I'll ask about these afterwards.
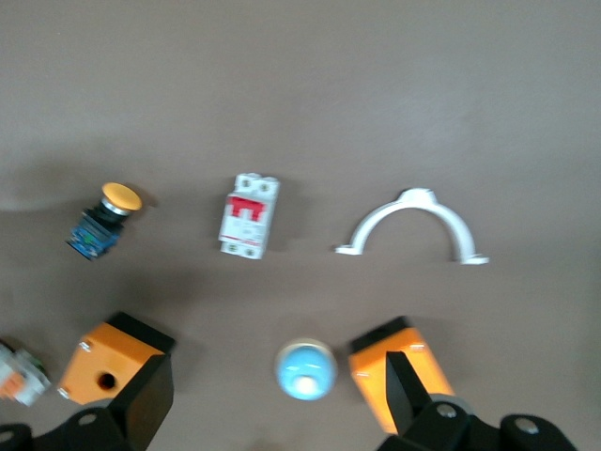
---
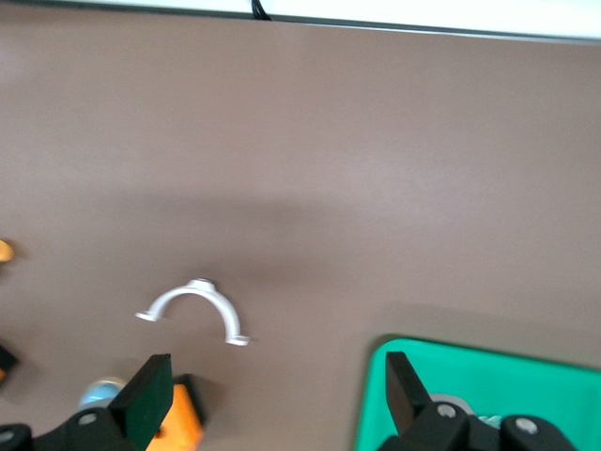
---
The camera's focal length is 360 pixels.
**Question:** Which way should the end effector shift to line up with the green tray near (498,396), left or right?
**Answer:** Measured against the claw, the green tray near (498,396) lies right.

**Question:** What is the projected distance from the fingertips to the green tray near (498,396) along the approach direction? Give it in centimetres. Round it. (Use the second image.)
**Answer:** Along the tool axis, the green tray near (498,396) sits beyond the tool tip by 29 centimetres.

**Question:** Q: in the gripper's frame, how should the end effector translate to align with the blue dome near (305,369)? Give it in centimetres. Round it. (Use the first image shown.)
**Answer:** To line the gripper up with the blue dome near (305,369), it should move 2 centimetres to the right and 11 centimetres down.

